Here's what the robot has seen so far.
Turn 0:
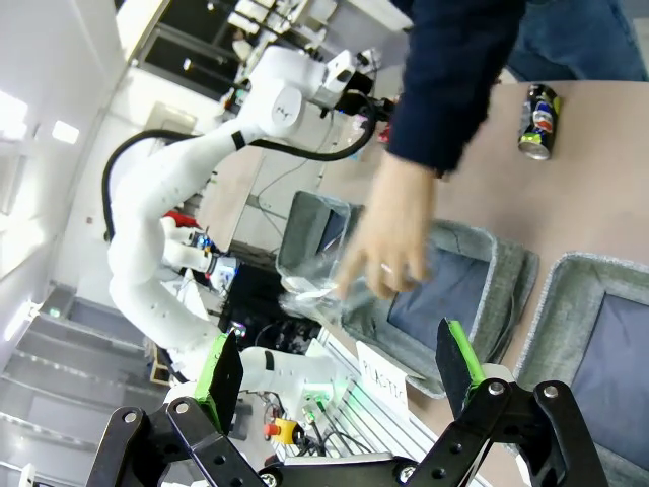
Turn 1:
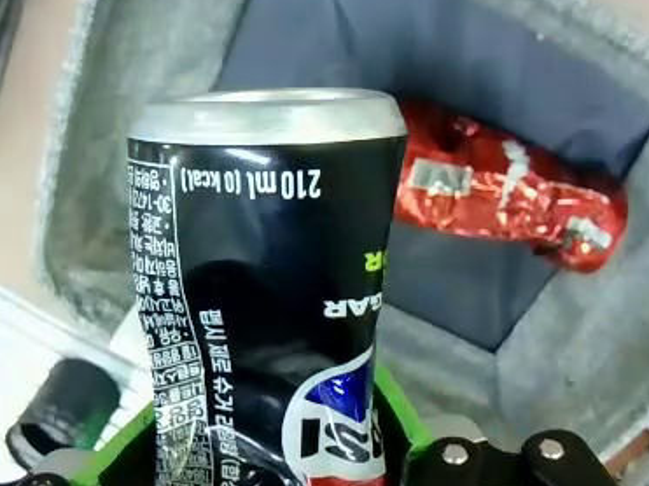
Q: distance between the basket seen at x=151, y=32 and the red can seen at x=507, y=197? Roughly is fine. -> 17 centimetres
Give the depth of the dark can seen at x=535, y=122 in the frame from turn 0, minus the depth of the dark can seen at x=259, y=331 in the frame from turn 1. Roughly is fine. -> 36 centimetres
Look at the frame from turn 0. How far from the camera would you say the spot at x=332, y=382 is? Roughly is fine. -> 95 centimetres
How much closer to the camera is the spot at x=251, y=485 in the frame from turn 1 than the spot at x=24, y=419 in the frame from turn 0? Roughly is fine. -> 223 centimetres
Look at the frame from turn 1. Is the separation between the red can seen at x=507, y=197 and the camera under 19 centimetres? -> no
